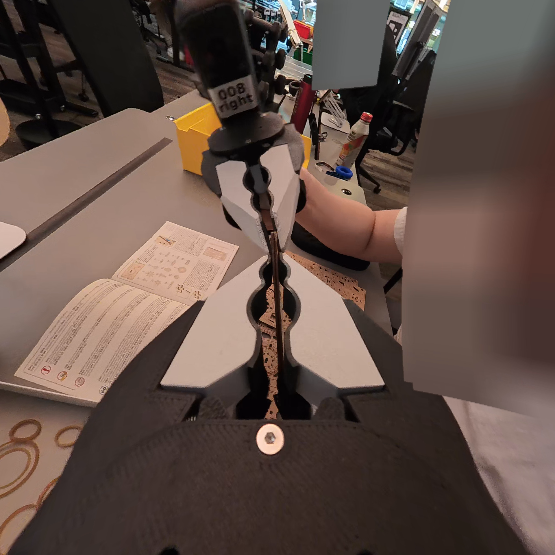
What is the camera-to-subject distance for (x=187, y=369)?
2.72 inches

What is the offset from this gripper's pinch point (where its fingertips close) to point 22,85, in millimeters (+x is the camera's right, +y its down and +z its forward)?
(-1923, -1435, 1607)

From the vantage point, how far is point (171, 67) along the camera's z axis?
3326 millimetres

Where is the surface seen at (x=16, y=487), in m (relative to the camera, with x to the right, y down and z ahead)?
(-0.216, 0.174, 0.193)

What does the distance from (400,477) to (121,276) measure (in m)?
0.388

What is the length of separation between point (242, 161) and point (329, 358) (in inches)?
7.74

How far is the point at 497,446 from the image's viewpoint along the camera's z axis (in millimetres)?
206

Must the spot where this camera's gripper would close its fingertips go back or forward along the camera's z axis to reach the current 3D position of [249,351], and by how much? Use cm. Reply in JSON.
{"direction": "back", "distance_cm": 7.8}

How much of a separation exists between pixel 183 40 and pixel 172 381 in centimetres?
22.1

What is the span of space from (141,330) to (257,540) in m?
0.290

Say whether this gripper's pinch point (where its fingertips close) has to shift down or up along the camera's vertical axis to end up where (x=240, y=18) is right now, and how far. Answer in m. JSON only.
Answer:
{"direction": "up", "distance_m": 0.164}

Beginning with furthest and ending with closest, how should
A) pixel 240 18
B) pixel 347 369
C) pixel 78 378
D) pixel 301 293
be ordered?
1. pixel 78 378
2. pixel 240 18
3. pixel 301 293
4. pixel 347 369

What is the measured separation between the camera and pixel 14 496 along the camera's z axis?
0.190 m

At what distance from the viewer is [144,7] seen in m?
3.145

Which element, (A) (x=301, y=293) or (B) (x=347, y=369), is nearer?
(B) (x=347, y=369)

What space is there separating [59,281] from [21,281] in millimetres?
38

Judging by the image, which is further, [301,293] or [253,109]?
[253,109]

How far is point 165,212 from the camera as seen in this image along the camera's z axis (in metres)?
0.450

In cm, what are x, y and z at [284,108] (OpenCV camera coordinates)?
(3.6, -85.0, 116.9)

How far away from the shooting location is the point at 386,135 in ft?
6.247

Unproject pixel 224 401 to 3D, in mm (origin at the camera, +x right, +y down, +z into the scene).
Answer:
(-16, 36, 69)

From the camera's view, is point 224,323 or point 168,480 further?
point 224,323

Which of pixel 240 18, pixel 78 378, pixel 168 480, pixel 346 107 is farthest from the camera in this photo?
pixel 346 107

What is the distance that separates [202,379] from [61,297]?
34.6cm

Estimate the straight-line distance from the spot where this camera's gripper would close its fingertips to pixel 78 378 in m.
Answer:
0.262

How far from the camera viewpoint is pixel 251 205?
167mm

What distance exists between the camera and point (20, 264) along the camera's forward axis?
31.3 cm
